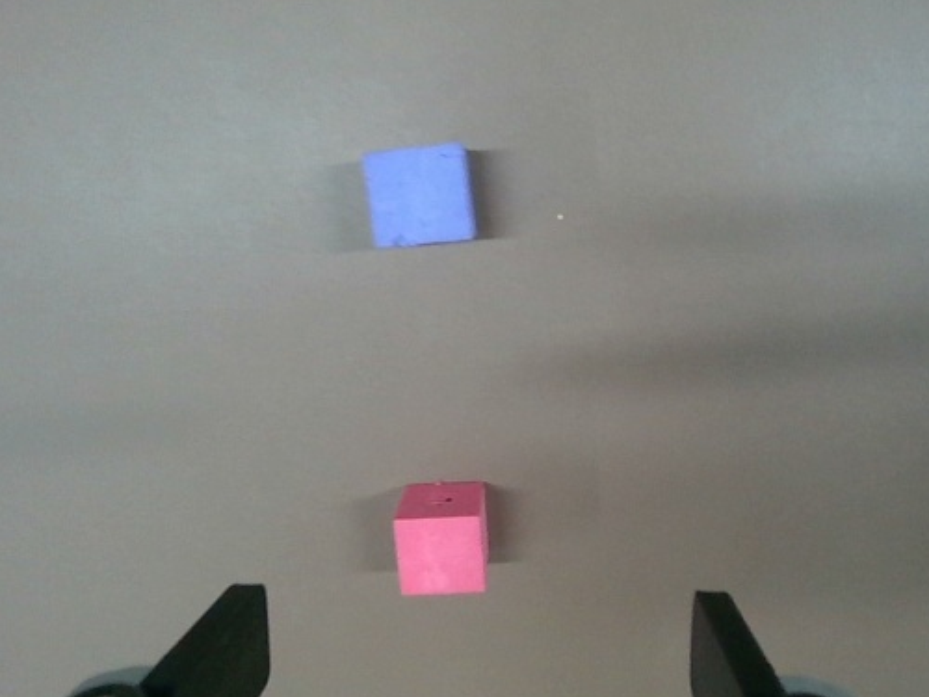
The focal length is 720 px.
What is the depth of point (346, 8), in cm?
47.3
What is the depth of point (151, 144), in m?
0.490
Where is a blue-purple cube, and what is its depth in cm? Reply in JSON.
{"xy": [418, 196], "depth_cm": 44.5}
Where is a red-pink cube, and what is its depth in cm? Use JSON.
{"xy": [441, 539], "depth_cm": 50.2}
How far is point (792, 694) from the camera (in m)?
0.114
